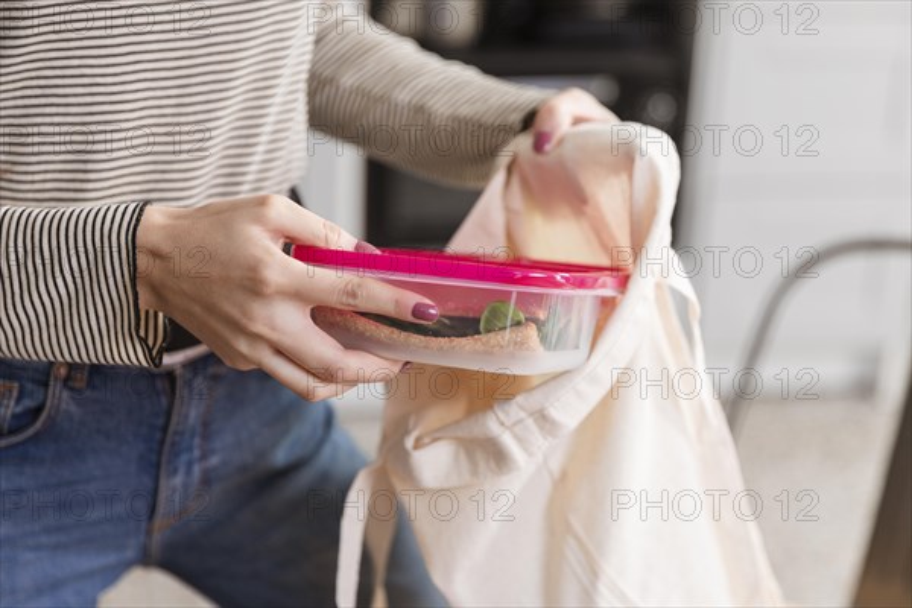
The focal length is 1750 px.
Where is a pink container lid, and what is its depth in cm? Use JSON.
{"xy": [468, 269], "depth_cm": 87.5}
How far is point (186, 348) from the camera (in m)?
1.033
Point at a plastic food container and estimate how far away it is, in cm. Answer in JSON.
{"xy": [475, 310], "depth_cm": 89.1}
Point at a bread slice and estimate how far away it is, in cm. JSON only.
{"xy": [429, 342], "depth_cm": 89.1}
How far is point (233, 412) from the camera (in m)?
1.081
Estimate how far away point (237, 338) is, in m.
0.877
